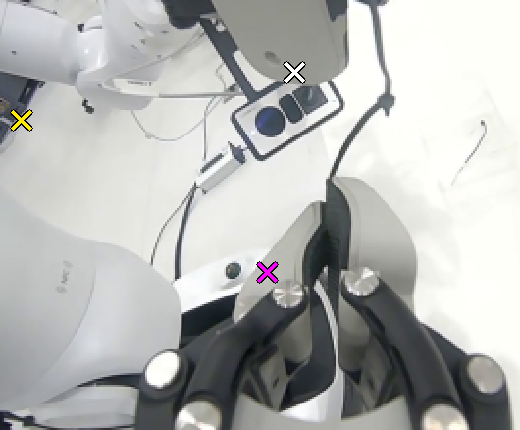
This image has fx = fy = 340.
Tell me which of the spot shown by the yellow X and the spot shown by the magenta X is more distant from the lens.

The spot shown by the yellow X

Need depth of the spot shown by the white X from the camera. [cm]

Roughly 10.9 cm

